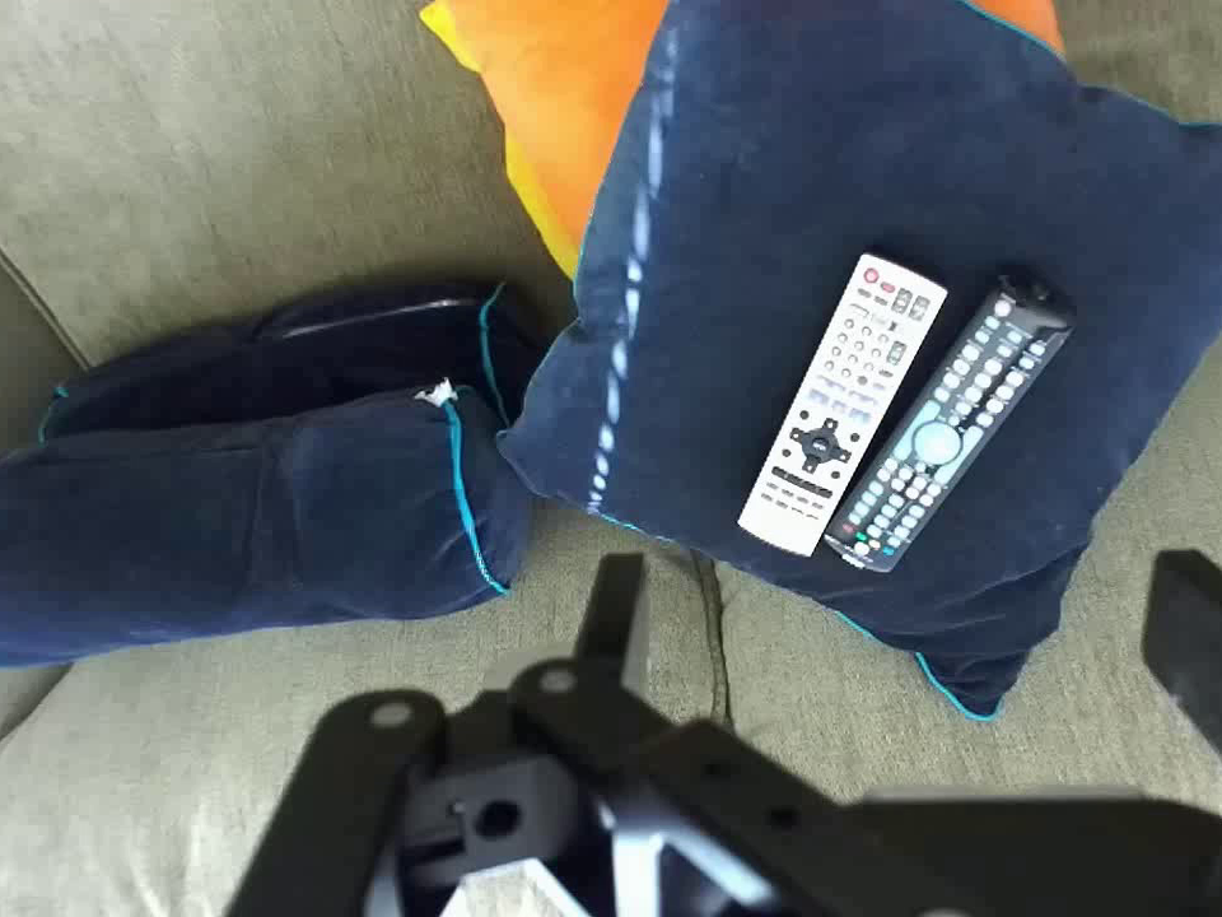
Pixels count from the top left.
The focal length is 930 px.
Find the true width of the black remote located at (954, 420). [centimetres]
Approximately 5cm.
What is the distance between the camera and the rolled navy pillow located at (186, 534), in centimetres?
Approximately 65cm.
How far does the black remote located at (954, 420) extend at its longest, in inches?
Approximately 8in.
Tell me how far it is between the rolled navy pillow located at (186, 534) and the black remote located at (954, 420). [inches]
Approximately 21in.
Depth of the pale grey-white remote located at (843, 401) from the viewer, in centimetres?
Approximately 54cm.
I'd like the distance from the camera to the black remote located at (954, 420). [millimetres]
Approximately 529mm.
